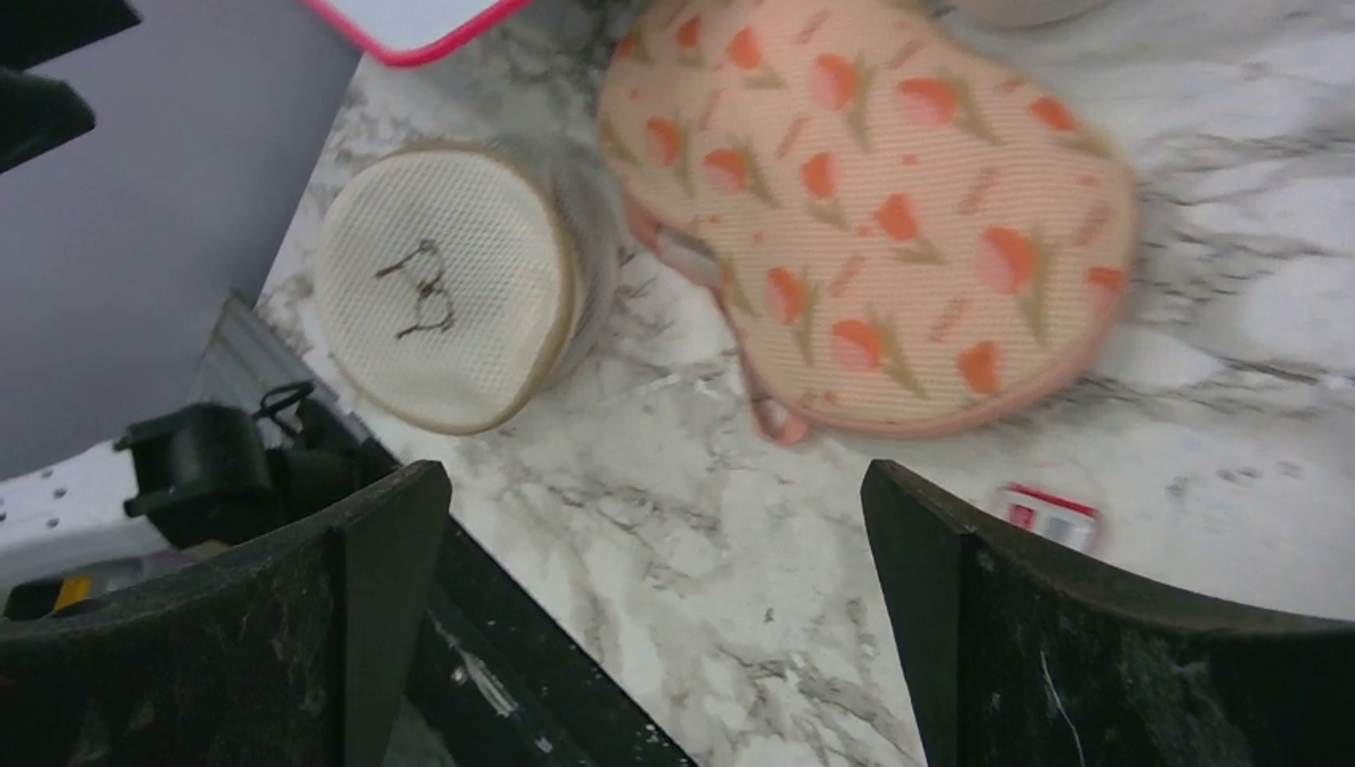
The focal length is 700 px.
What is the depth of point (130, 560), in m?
0.450
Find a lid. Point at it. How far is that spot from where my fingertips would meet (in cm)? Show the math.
Where the fingertips would meet: at (650, 473), depth ≈ 14.9 cm
Lid: at (445, 256), depth ≈ 38.5 cm
Forward = object depth - fingertip depth = 38.5 - 14.9 = 23.6 cm
Right of the fingertips ≈ -12.6 cm
Down from the fingertips ≈ -9.2 cm
Total distance = √(forward² + right² + down²) = √(23.6² + (-12.6)² + (-9.2)²) = 28.3 cm
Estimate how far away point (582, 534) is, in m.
0.434
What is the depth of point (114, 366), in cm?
65.2
